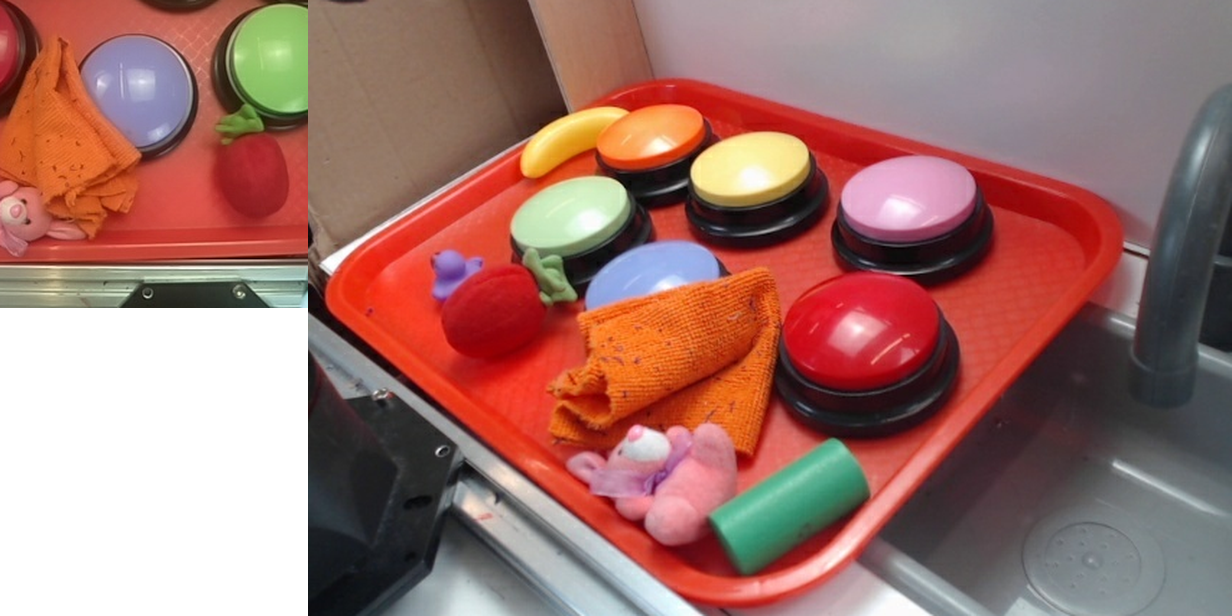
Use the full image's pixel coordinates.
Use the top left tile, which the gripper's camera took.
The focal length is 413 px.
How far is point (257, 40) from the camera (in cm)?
26.0
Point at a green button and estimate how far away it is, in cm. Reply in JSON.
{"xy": [282, 59], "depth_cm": 25.8}
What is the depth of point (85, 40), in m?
0.291
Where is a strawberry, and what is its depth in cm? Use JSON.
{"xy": [253, 171], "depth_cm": 25.1}
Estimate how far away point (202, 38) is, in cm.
29.3
